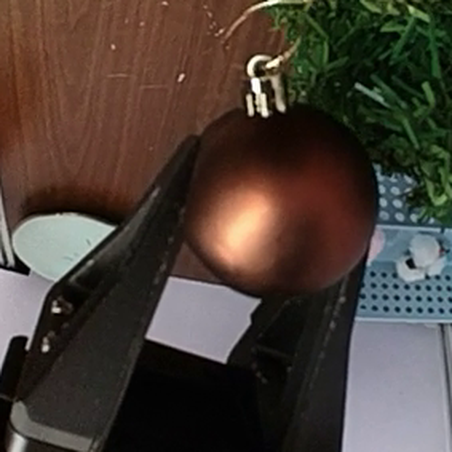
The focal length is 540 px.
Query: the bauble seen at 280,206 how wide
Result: Just about 4.3 cm.
